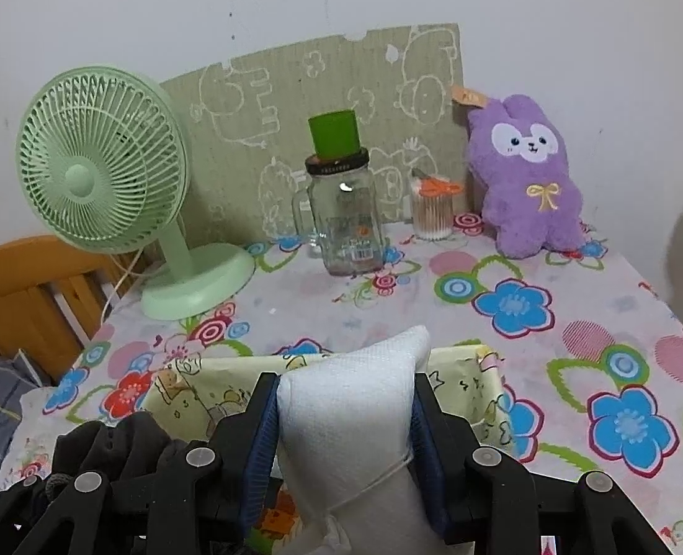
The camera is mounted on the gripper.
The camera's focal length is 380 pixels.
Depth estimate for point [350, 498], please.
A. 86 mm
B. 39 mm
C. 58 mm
A. 86 mm

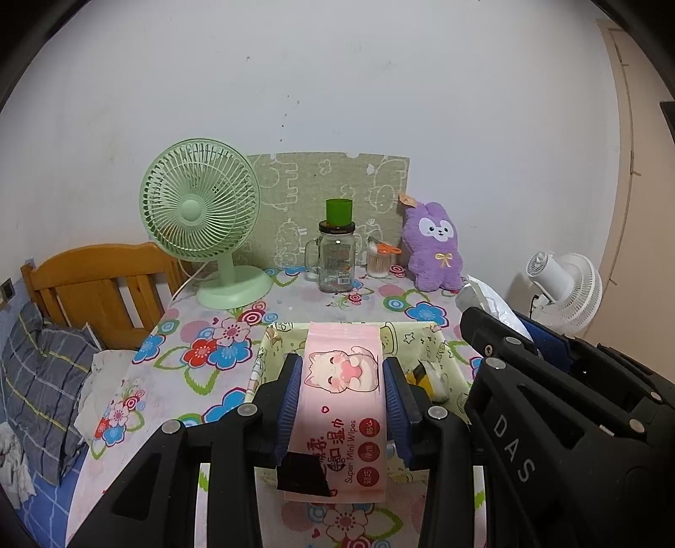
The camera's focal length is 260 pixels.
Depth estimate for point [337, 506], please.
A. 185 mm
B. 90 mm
A. 185 mm

